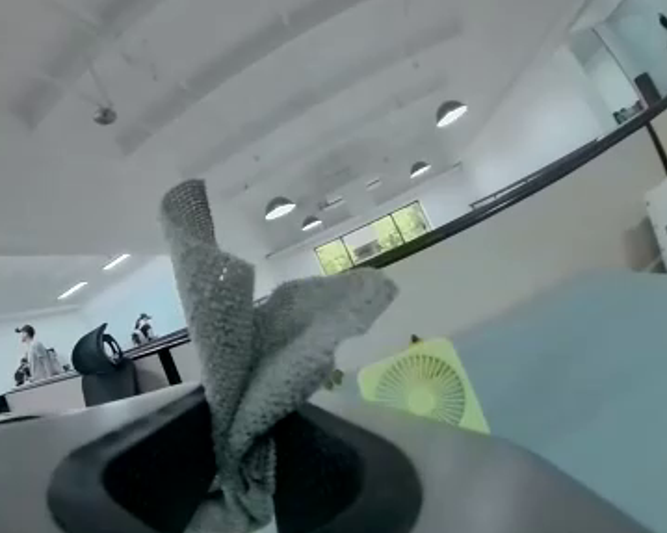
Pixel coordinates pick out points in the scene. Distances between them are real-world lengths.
How much is the distance from point [411, 184] to point [268, 246]?
Answer: 3.92 m
Report the depth value at point [441, 95].
Answer: 5.21 m
what depth is point [359, 162] at
Answer: 6.55 m
what depth is point [283, 15] at
Answer: 2.43 m
Range to point [123, 49]?
Answer: 1.59 m
Depth of point [268, 246] from the viewer?
Answer: 7.35 m
How far apart, point to point, are point [318, 60] and point [283, 15]?
Answer: 0.94 m
